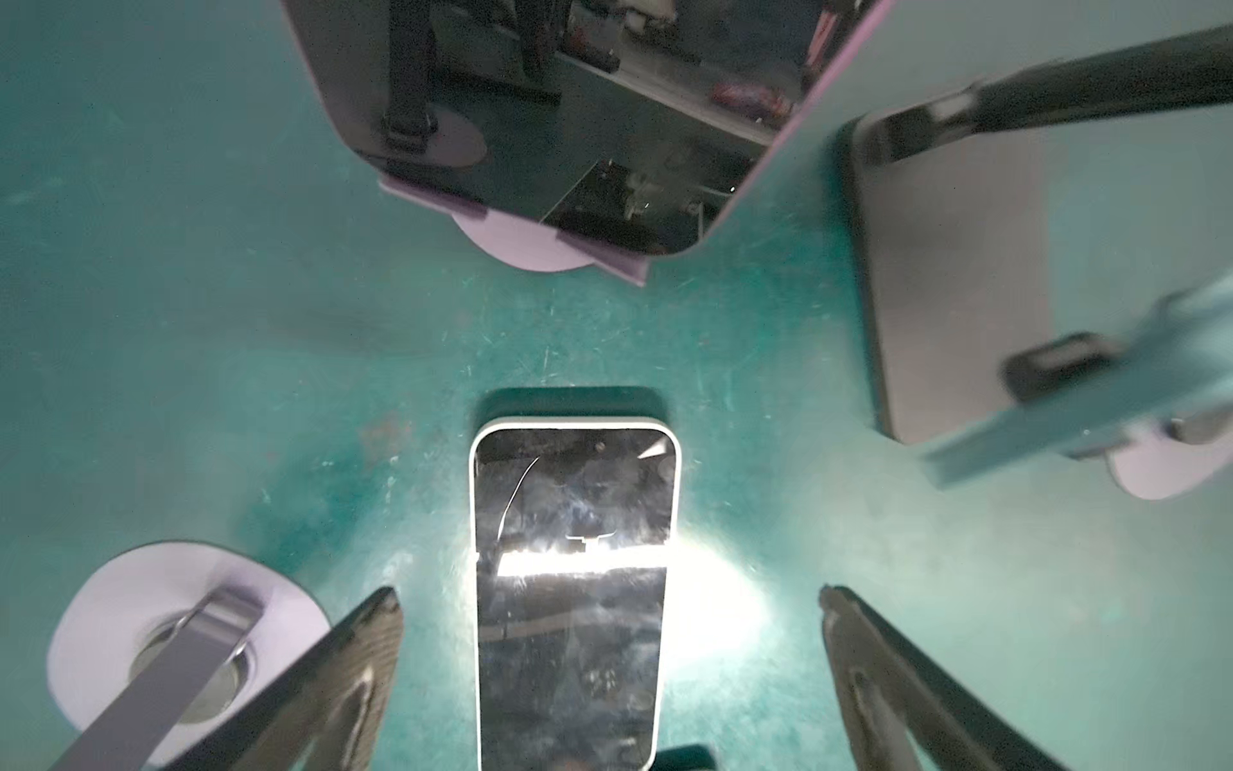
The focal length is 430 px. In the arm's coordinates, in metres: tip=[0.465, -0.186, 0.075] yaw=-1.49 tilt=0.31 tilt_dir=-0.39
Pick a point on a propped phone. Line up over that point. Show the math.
Propped phone: at (567, 113)
Going straight down, the gripper lands at: (581, 487)
Error right in the image ≈ -0.007 m
Error up in the image ≈ 0.091 m
Image right, in the arm's axes = (cos(yaw), sin(yaw)) = (cos(-1.49), sin(-1.49)) = (0.081, -0.997)
Image up, in the arm's axes = (-sin(yaw), cos(yaw)) = (0.997, 0.081)
Move = error right * image right + error up * image up = -0.007 * (0.081, -0.997) + 0.091 * (0.997, 0.081) = (0.090, 0.014) m
Goal = tip + move = (0.465, -0.186) + (0.090, 0.014) = (0.555, -0.172) m
Length of the move = sqrt(0.090^2 + 0.014^2) = 0.091 m
Lined up before the move (within 0.02 m)? 0.091 >= 0.02, so no
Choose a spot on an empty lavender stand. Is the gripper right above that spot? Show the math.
Empty lavender stand: at (187, 654)
Going straight down, the gripper lands at: (581, 487)
Error right in the image ≈ -0.120 m
Error up in the image ≈ -0.035 m
Image right, in the arm's axes = (cos(yaw), sin(yaw)) = (cos(-1.49), sin(-1.49)) = (0.081, -0.997)
Image up, in the arm's axes = (-sin(yaw), cos(yaw)) = (0.997, 0.081)
Move = error right * image right + error up * image up = -0.120 * (0.081, -0.997) + (-0.035) * (0.997, 0.081) = (-0.045, 0.117) m
Goal = tip + move = (0.465, -0.186) + (-0.045, 0.117) = (0.420, -0.069) m
Length of the move = sqrt((-0.045)^2 + 0.117^2) = 0.125 m
Lined up (within 0.02 m)? 0.125 >= 0.02, so no
